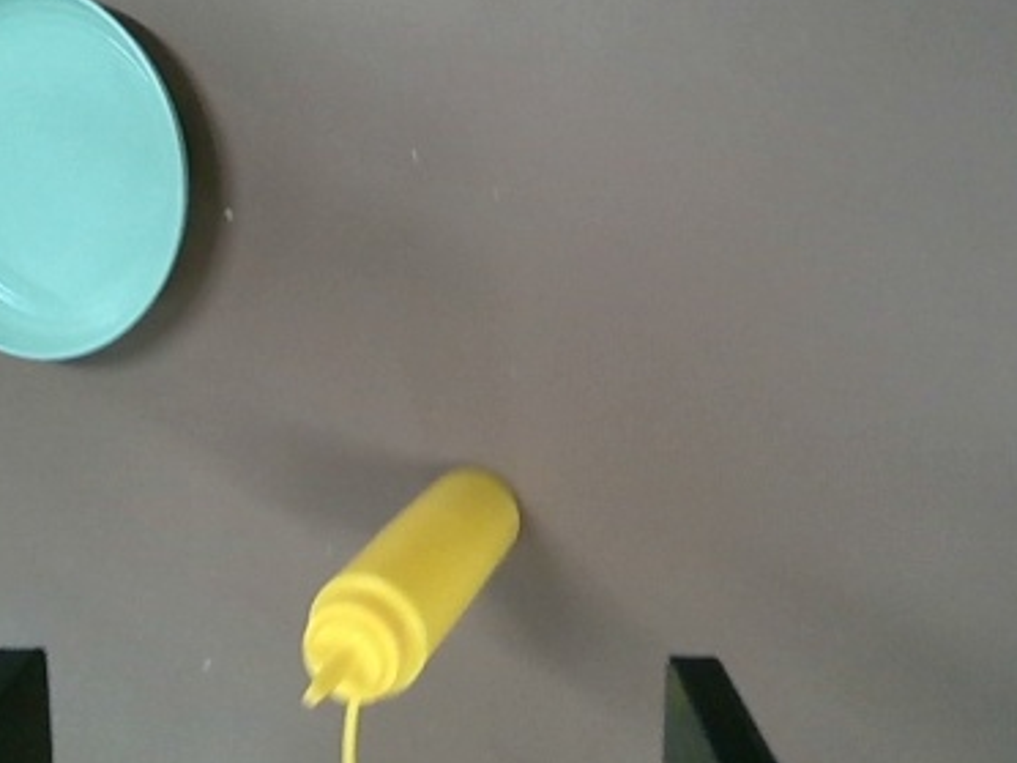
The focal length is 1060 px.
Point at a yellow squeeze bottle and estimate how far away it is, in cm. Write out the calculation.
Location: (395, 603)
Opposite edges: (315, 599), (426, 658)
Span in the image = √((426 - 315)² + (658 - 599)²) = 126 px
Real span ≈ 4.6 cm
Distance from the camera = focal length · real span / span in the image = 1060 · 4.6 / 126 = 38.7 cm
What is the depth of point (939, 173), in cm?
42.1
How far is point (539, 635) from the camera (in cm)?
51.8
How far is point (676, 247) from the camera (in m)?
0.463
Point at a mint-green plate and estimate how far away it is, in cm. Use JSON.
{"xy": [31, 154], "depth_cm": 56.8}
